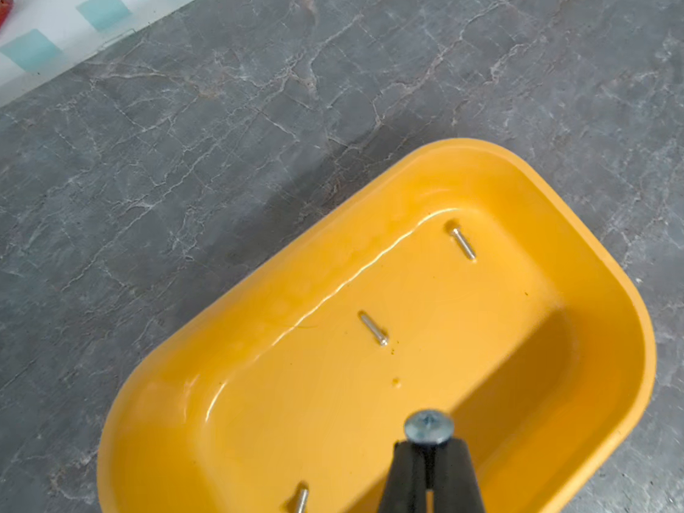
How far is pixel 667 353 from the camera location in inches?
8.85

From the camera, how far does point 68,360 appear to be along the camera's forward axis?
0.951 ft

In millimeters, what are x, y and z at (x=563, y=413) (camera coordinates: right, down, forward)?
(129, 86, 219)

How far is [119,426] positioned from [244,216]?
13.3 cm

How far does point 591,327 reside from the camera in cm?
22.0

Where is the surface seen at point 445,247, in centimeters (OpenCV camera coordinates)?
(7.0, -0.6, 26.1)

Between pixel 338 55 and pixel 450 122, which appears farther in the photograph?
pixel 338 55

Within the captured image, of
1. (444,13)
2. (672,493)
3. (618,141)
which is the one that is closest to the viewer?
(672,493)

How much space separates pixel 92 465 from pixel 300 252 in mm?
175

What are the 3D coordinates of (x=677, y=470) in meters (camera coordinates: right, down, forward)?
(0.197, 0.119, 0.211)

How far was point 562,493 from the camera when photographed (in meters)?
0.17

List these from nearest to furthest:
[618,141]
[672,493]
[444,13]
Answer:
[672,493], [618,141], [444,13]

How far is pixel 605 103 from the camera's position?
268 millimetres

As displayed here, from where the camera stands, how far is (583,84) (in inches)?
10.80

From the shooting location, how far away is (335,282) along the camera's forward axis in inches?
10.29

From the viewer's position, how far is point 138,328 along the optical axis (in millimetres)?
287

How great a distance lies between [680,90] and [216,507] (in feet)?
1.31

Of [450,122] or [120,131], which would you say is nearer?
[450,122]

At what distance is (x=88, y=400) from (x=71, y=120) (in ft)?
0.60

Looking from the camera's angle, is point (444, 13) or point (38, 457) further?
point (444, 13)

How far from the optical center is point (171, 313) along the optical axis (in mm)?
286

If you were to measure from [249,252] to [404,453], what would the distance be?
0.704 ft

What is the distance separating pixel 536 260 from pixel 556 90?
0.13 m
